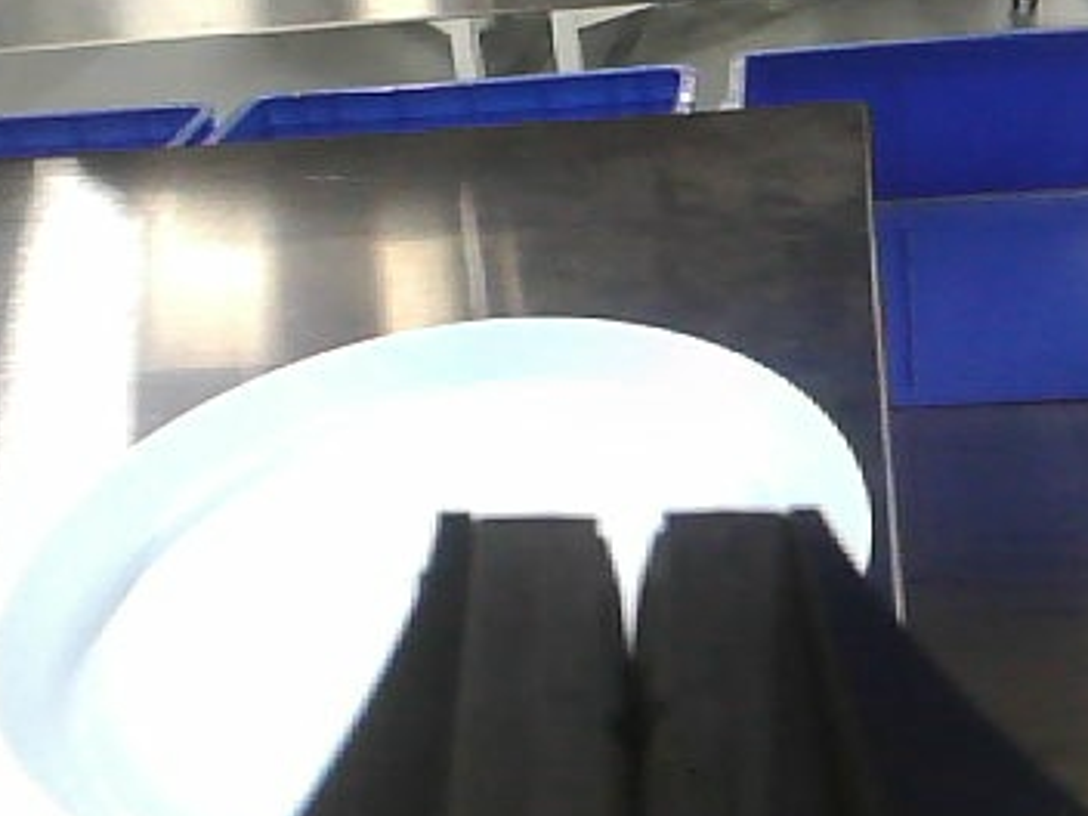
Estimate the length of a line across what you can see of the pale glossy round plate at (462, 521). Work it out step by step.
True span ≈ 18.0 cm
Opposite edges: (22, 760), (756, 362)
Span in pixels = √((756 − 22)² + (760 − 362)²) = 835 px
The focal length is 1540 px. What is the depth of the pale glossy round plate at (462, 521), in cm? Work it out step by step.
Depth = focal length × true span / span in pixels = 1540 × 18.0 / 835 = 33.2 cm
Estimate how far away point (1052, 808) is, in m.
0.081
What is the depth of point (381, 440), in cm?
40.1
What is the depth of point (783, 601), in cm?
10.3
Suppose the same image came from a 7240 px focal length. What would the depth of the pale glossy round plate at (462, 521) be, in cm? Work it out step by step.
Depth = focal length × true span / span in pixels = 7240 × 18.0 / 835 = 156.1 cm
